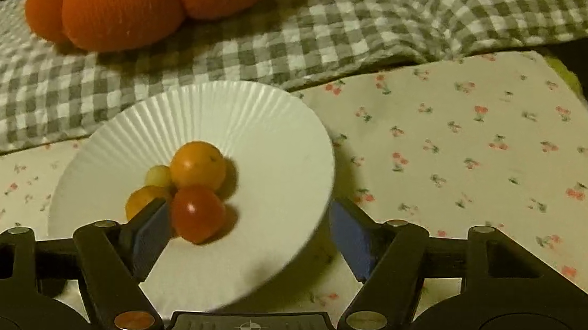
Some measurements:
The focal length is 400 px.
Prompt: Sweeping a ruler's edge bottom-to-top across the picture, which object does it meet first, the small orange at (x=196, y=163) or the red tomato at (x=199, y=213)?
A) the red tomato
B) the small orange
Response: A

Prompt: If I push the small orange at (x=196, y=163) from its left side, will it move toward the centre or away from the centre of the photo?
A) toward the centre
B) away from the centre
Response: A

